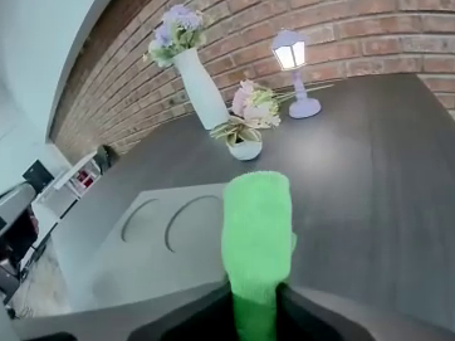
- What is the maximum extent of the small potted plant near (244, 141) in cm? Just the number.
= 7.8
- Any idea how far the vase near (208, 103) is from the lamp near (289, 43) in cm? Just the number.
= 29.5
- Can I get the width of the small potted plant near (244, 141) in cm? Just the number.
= 5.1
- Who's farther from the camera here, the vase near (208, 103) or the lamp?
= vase
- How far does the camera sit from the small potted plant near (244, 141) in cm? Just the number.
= 31.7
